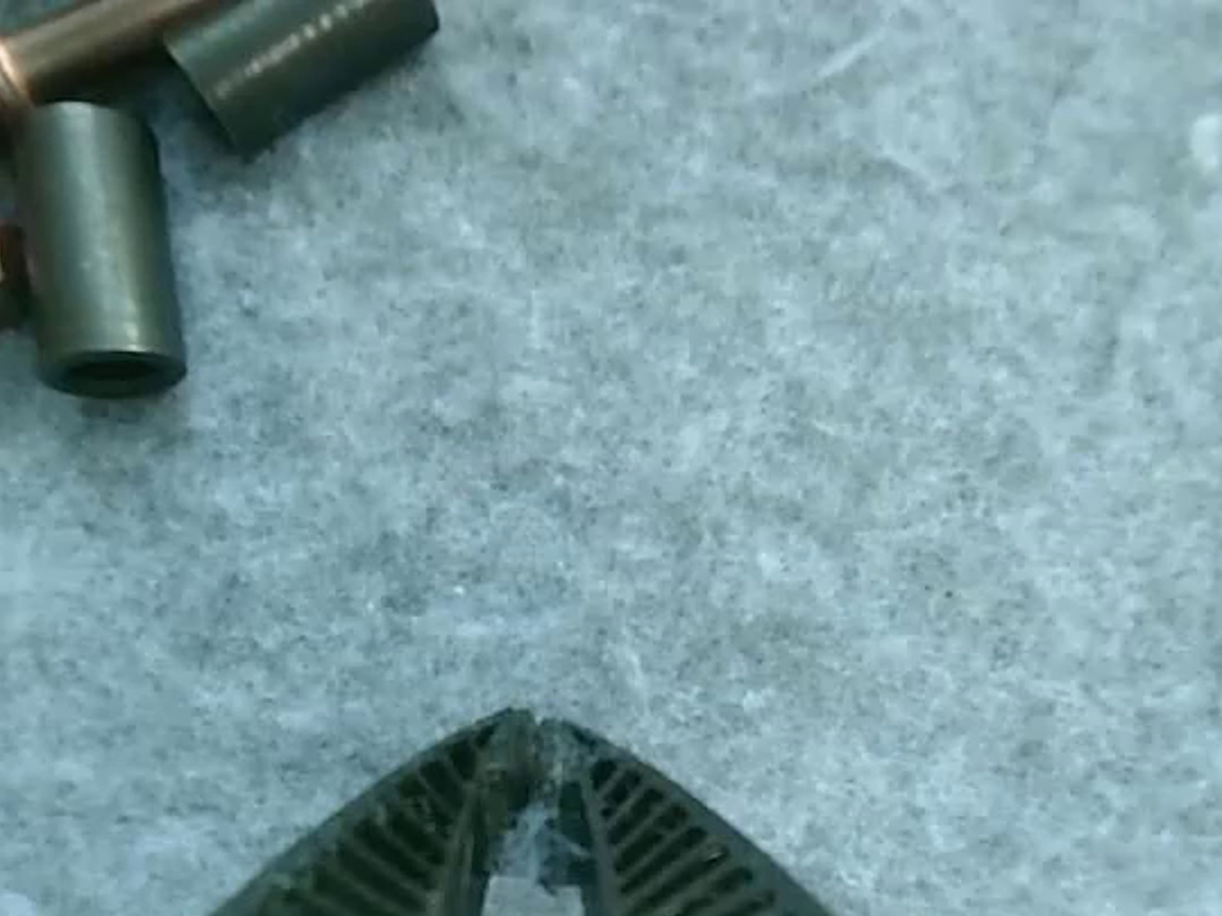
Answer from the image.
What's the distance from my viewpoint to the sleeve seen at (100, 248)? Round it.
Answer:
roughly 0.13 m
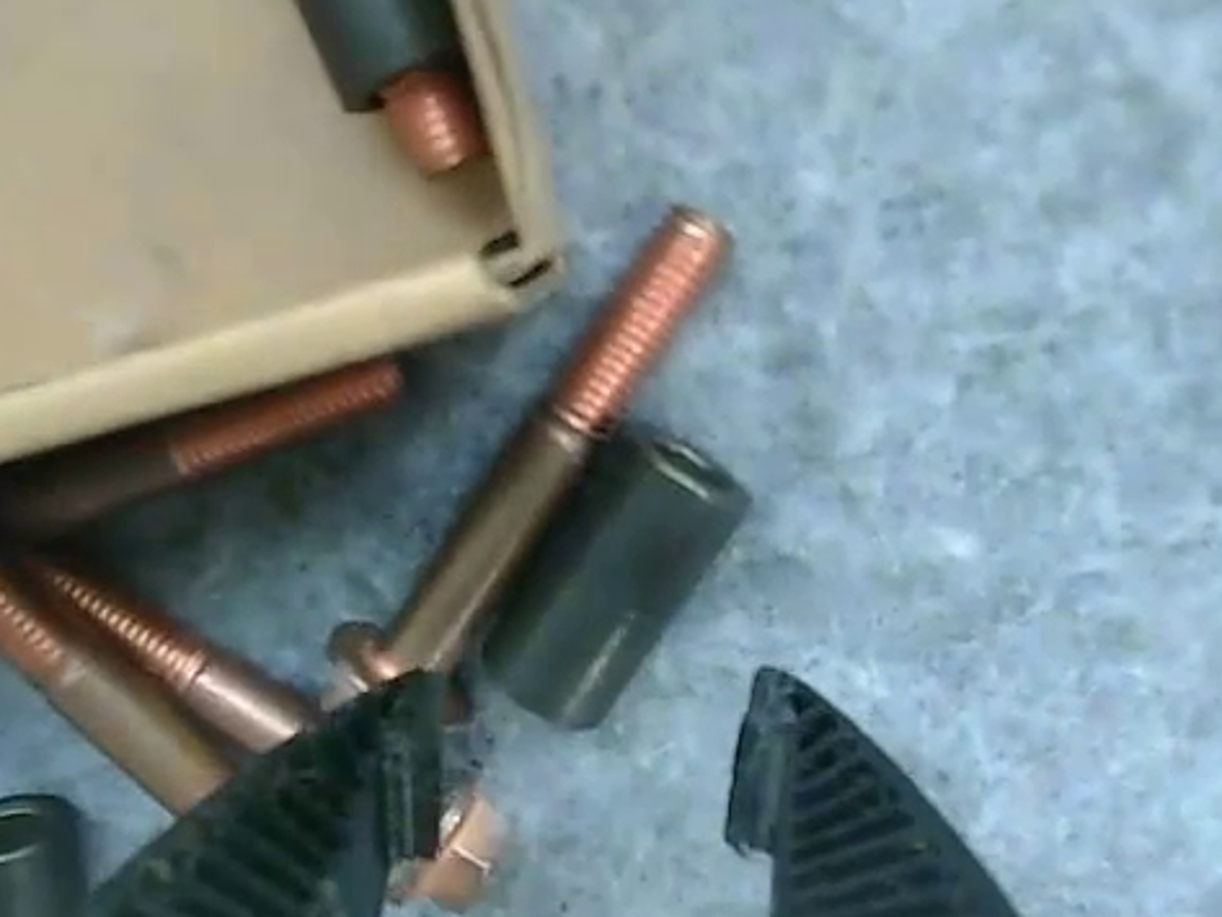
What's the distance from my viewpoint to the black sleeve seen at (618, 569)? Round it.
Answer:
roughly 0.13 m
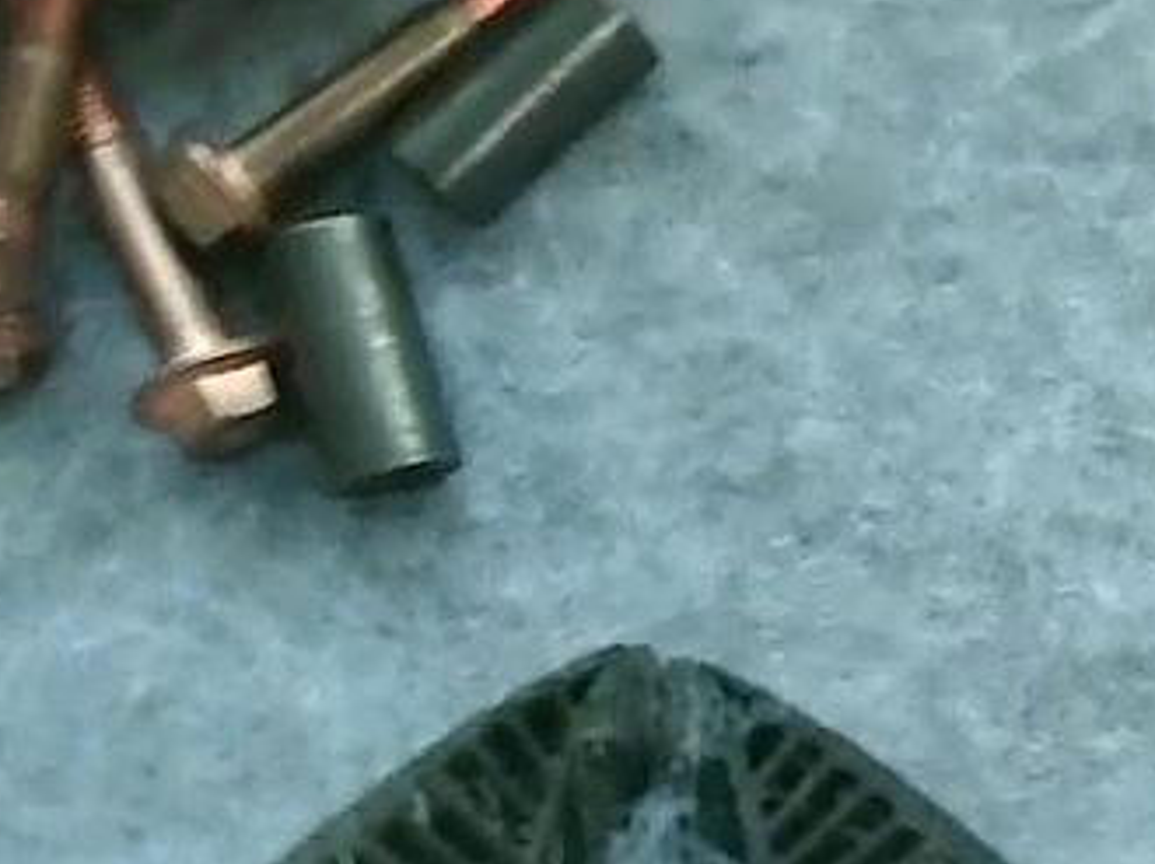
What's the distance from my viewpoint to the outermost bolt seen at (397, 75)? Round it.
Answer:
roughly 0.21 m
